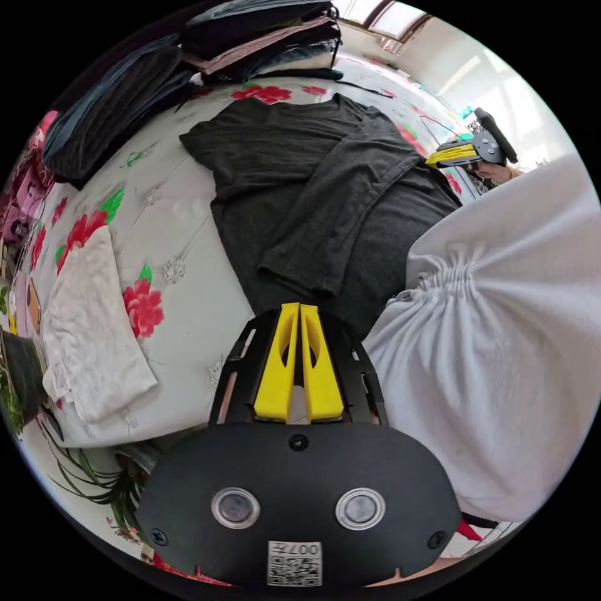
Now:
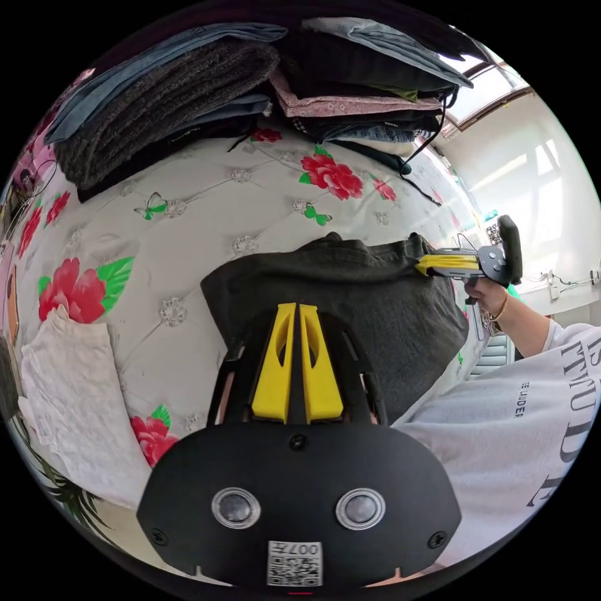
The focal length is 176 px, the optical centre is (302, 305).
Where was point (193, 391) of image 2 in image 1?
[168, 239]
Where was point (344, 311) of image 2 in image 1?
[283, 154]
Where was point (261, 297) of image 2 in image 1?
[210, 160]
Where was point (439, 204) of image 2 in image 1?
[391, 97]
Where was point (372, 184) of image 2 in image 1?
[303, 90]
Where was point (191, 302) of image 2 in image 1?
[164, 186]
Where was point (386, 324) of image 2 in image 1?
[334, 159]
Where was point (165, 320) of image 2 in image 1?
[147, 203]
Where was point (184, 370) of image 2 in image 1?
[161, 227]
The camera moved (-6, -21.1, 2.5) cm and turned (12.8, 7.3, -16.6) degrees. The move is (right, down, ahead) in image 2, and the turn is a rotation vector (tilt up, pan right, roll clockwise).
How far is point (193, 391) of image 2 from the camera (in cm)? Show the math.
In image 1: (168, 239)
Lens distortion: too large to triangulate
Depth by eye: about 17.5 cm
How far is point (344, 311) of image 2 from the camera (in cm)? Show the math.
In image 1: (283, 154)
Lens distortion: too large to triangulate
Depth by eye: about 25.9 cm
